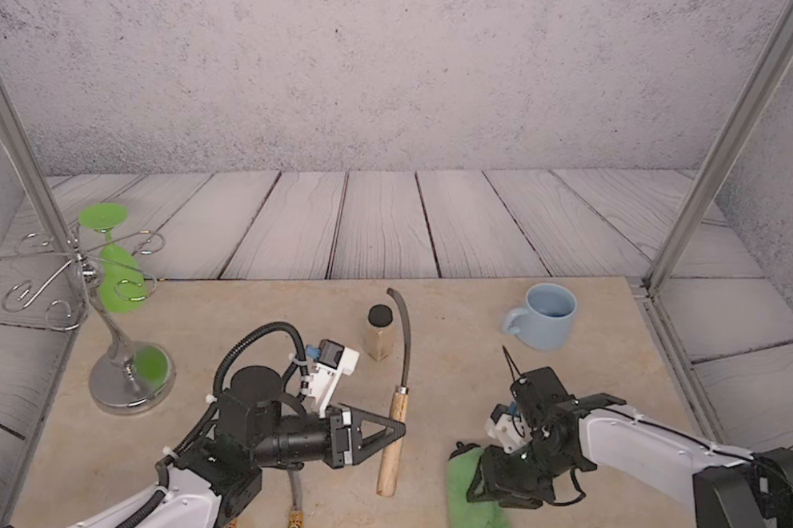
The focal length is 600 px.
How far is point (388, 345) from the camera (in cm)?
111.3
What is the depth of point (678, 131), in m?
1.023
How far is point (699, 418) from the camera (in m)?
1.053
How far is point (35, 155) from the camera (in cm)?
104.2
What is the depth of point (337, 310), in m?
1.195
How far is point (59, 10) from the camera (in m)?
0.873
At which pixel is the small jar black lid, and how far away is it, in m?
(378, 322), 1.051 m
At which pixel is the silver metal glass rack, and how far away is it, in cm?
(127, 377), 107.0 cm
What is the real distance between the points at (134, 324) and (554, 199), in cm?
84.0
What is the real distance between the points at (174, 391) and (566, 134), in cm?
81.3
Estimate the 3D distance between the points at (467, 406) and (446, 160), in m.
0.436
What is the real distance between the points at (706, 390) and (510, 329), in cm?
38.2
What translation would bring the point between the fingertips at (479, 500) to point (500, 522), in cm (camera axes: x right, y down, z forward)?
2.5, 2.6, -2.1
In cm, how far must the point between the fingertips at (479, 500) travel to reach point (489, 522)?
5.6
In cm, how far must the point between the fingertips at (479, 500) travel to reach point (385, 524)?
14.6
